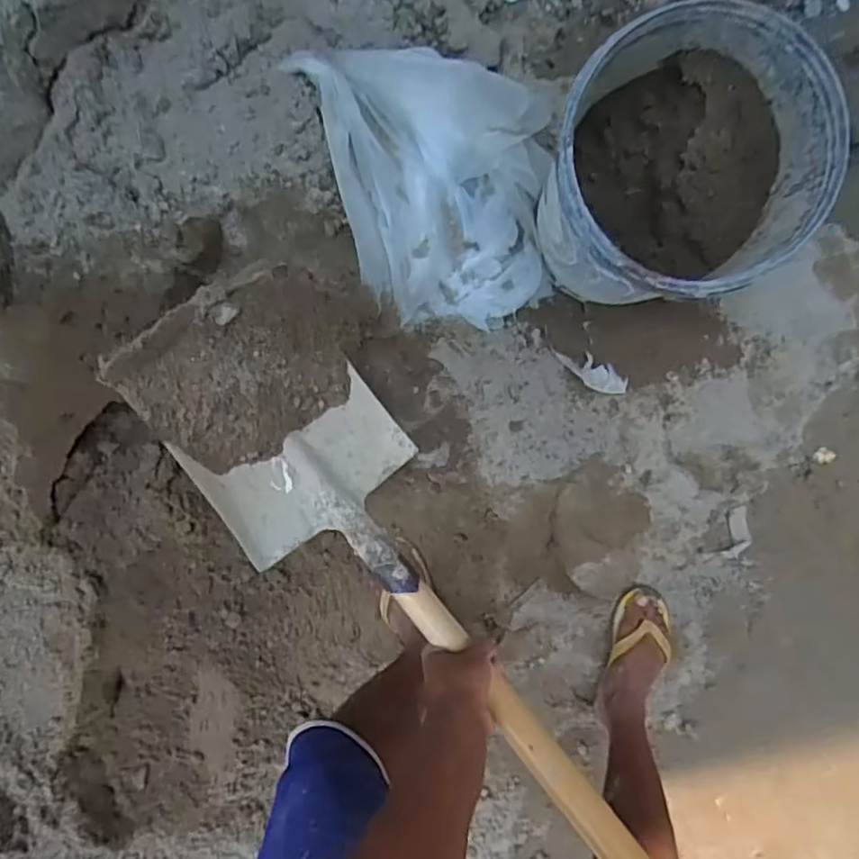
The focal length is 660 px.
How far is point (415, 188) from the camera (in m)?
0.931
